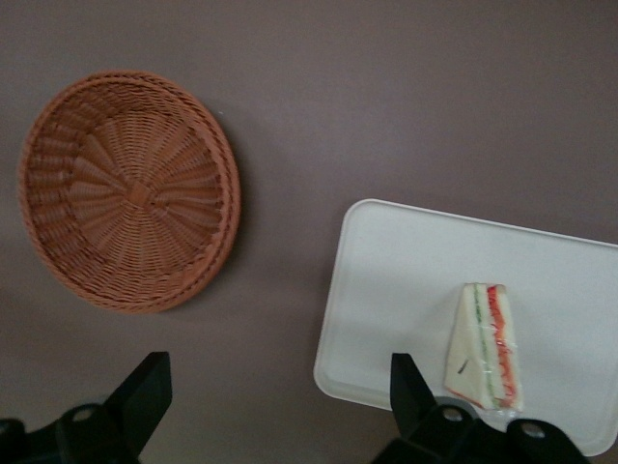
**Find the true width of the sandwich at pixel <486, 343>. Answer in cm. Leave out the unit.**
7.6

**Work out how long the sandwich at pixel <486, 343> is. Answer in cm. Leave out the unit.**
14.0

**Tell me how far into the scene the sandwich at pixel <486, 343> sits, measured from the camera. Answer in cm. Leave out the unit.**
42.1

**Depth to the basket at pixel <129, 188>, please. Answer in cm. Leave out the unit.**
49.3

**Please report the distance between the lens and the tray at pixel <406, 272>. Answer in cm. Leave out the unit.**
47.1

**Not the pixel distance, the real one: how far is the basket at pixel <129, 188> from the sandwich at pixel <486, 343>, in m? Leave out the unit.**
0.480

